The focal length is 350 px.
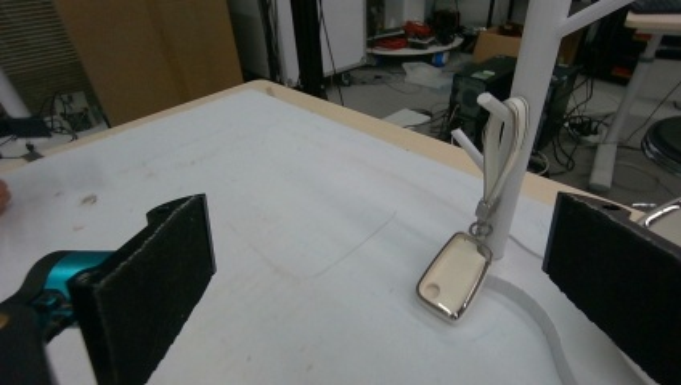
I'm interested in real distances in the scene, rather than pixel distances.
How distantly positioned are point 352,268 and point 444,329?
0.091 m

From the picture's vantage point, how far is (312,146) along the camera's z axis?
490 millimetres

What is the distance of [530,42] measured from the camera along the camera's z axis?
193 mm

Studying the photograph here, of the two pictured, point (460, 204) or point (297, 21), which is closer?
point (460, 204)

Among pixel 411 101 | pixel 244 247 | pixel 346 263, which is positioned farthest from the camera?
pixel 411 101

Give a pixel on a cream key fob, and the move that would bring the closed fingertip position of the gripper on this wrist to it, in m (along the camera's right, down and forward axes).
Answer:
[455, 275], offset (0.080, 0.058, 0.158)

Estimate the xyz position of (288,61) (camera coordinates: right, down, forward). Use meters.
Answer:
(-0.256, -0.644, 1.721)

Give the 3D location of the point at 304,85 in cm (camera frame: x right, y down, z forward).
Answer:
(-15.3, -45.2, 148.4)

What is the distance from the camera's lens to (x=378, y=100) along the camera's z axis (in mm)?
2280

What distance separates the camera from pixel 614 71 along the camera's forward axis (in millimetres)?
2163

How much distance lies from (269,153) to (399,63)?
2619 mm

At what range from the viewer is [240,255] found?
0.329 m

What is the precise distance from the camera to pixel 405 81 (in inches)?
100.09

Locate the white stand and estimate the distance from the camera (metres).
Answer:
(534, 97), 0.208 metres

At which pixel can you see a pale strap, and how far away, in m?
(503,151), 0.232 m

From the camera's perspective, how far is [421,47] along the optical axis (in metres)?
2.677

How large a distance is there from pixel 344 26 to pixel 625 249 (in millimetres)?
2635

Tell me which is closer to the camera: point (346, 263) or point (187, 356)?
point (187, 356)

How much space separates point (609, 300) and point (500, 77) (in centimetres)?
165.0

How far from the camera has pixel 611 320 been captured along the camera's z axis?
0.074 m
